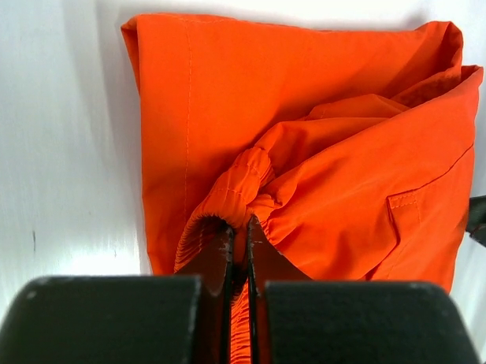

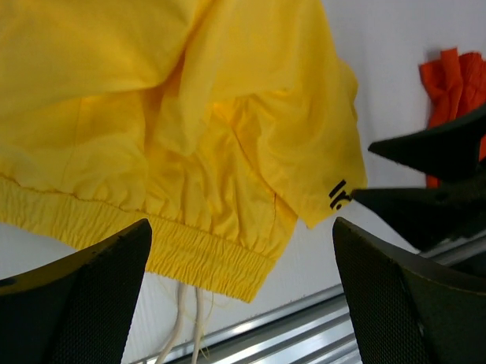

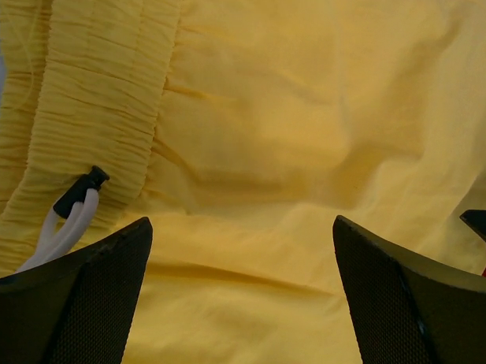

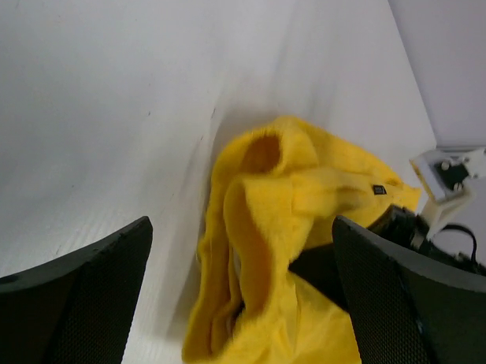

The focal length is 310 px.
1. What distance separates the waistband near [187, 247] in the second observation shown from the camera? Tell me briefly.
27.5 centimetres, roughly.
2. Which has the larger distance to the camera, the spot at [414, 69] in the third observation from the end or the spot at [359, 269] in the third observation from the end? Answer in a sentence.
That's the spot at [414, 69] in the third observation from the end.
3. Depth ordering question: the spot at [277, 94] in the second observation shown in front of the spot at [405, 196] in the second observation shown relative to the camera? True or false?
false
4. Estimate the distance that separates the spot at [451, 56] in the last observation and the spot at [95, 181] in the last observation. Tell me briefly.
~68.0 centimetres
